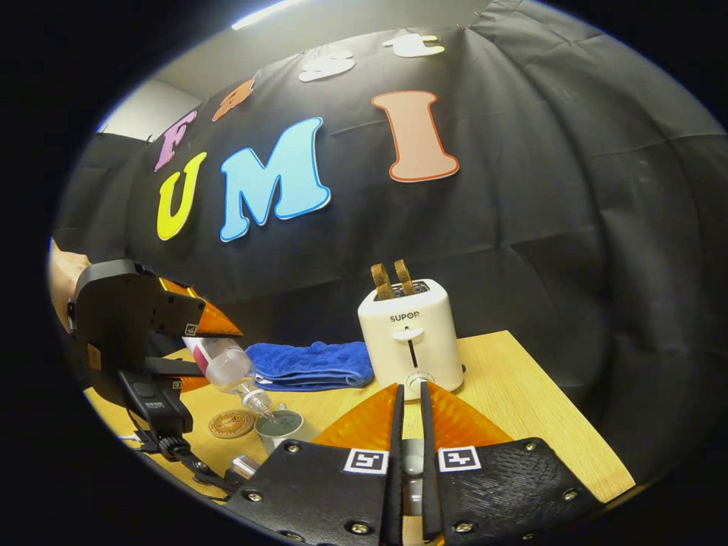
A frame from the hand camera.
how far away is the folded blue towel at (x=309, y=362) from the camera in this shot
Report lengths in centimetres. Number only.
44.8
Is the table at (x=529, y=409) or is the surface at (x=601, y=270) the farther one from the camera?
surface at (x=601, y=270)
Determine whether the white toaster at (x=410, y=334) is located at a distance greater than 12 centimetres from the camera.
Yes.
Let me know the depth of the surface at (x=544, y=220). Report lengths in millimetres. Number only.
379
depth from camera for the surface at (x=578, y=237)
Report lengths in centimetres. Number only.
32.2
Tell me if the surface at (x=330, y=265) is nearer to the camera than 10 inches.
No.
